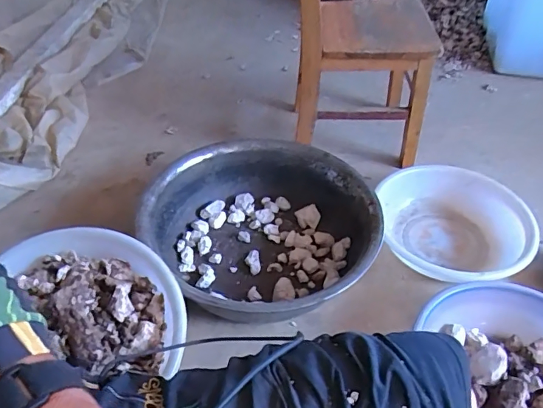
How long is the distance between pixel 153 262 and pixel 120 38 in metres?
1.228

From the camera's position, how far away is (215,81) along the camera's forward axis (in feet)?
4.791

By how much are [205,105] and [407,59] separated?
63.3 centimetres

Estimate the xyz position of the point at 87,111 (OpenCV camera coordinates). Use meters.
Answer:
(-0.521, -0.261, 1.311)

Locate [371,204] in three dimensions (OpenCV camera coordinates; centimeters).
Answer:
(19.0, 0.2, 89.0)

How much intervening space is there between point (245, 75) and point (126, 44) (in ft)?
1.415

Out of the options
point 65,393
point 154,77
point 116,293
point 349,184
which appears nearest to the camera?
point 65,393

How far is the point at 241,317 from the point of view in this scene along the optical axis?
2.669 feet

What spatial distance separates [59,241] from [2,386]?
49.6 centimetres

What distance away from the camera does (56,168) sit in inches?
44.23

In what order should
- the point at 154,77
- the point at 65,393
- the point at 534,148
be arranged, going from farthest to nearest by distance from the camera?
the point at 154,77
the point at 534,148
the point at 65,393

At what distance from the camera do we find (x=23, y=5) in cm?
153.9

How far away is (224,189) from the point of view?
41.03 inches

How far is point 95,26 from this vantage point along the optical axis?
162.0cm

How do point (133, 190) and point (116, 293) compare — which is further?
point (133, 190)

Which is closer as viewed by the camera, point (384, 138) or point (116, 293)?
point (116, 293)

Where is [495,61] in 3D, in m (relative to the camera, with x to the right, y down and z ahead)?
(0.714, -0.451, 1.520)

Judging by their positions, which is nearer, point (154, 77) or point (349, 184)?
point (349, 184)

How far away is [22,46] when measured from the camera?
142.5 cm

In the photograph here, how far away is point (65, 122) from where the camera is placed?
4.053 feet

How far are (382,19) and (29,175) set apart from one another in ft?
2.925

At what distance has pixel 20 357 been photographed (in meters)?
0.248

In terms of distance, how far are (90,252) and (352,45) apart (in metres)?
0.651
